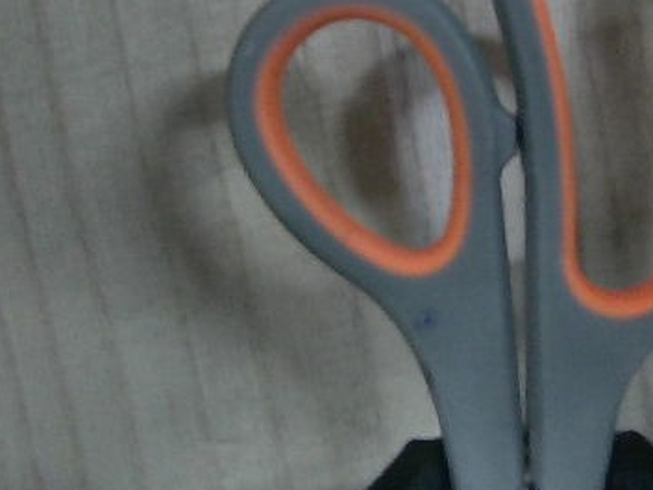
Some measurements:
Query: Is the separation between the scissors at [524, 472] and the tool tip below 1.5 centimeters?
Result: no
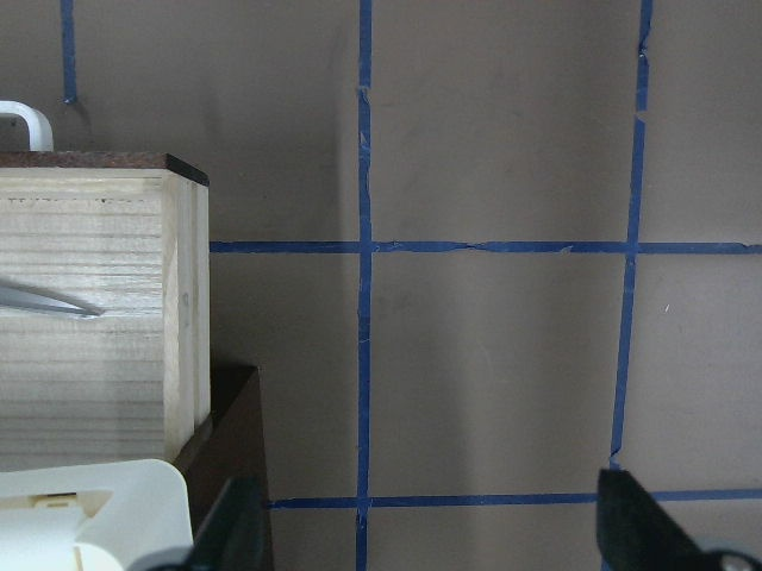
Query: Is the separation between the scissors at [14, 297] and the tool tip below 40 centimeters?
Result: yes
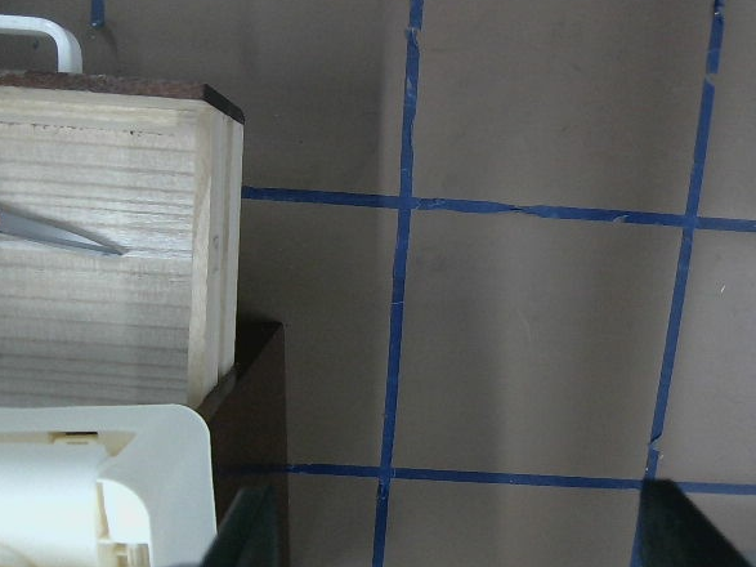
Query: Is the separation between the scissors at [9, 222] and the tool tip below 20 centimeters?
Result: no
